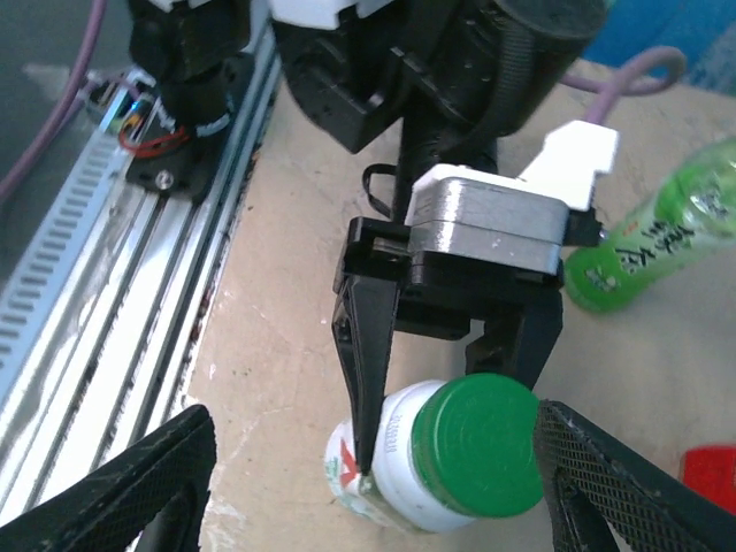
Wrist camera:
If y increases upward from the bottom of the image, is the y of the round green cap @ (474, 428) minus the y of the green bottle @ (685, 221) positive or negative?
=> Negative
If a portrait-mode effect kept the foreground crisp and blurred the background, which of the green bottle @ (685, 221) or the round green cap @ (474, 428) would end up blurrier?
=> The green bottle
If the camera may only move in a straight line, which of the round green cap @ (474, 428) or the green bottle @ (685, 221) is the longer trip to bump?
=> The green bottle
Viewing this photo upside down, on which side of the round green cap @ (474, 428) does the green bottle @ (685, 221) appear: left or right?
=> Left
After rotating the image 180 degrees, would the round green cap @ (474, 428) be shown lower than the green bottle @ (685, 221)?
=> No
